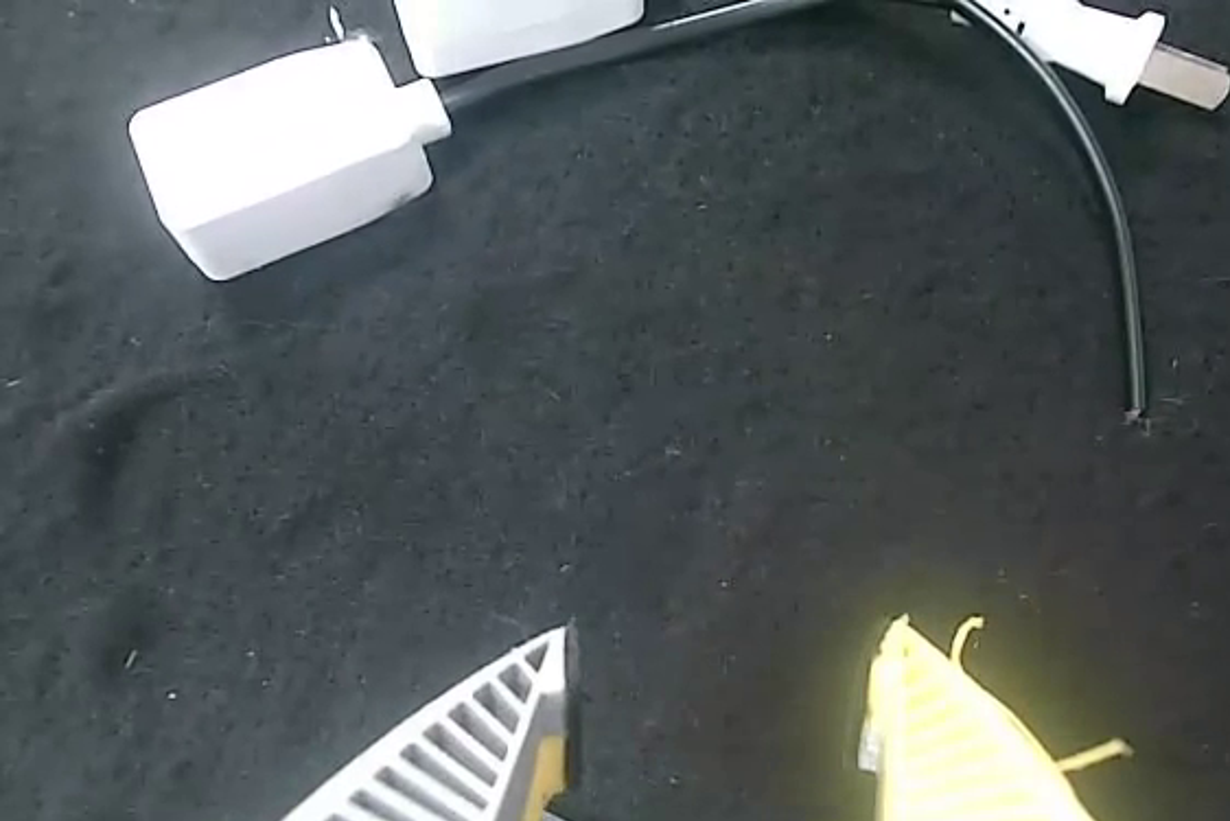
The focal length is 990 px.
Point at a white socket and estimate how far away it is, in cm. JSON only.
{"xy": [283, 154], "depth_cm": 18.2}
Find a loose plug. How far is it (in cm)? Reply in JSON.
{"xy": [1108, 44], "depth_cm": 18.3}
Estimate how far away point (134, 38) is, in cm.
21.8
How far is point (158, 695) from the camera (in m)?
0.176
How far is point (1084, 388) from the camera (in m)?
0.180
